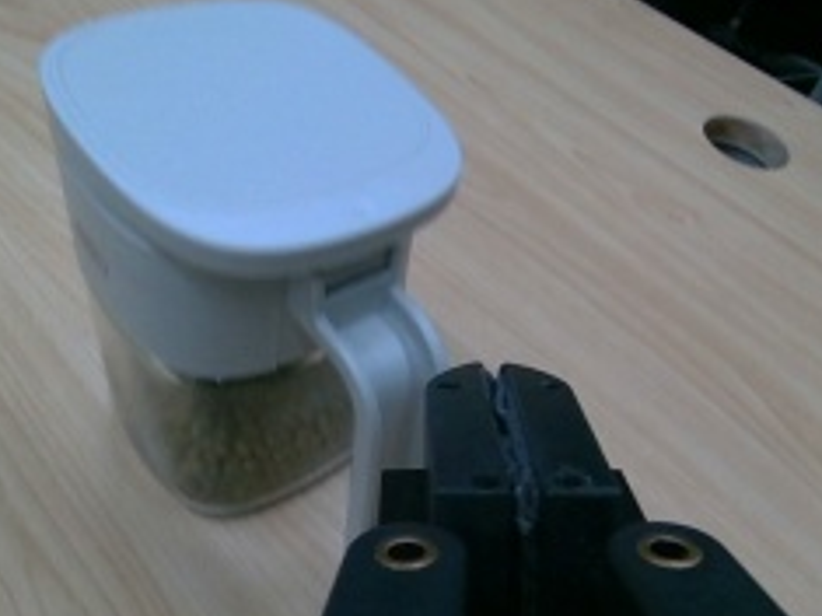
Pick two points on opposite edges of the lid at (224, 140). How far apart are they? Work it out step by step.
Actual size ≈ 7.3 cm
Edge pixels: (85, 168), (425, 100)
Size in the image = √((425 − 85)² + (168 − 100)²) = 347 px
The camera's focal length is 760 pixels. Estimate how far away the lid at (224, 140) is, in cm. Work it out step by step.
Distance from the camera = focal length × actual size / size in the image = 760 × 7.3 / 347 = 16.0 cm
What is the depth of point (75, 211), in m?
0.161
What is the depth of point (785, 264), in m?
0.363
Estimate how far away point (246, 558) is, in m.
0.218
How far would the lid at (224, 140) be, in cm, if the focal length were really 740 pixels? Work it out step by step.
Distance from the camera = focal length × actual size / size in the image = 740 × 7.3 / 347 = 15.6 cm
